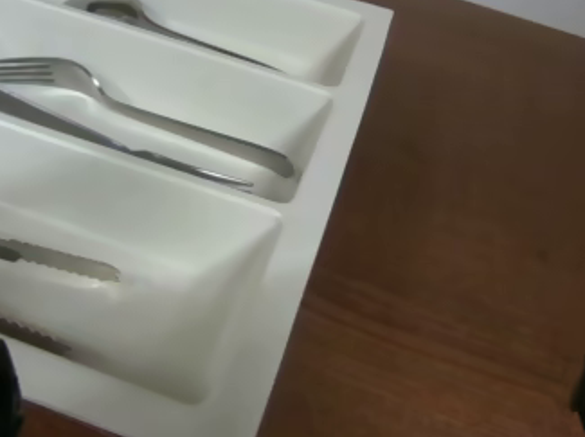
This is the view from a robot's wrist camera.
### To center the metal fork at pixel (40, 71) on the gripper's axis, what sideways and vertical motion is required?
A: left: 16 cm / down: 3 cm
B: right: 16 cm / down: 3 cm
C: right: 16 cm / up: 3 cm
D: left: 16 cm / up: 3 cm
A

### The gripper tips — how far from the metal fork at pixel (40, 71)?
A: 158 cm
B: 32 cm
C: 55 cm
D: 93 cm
B

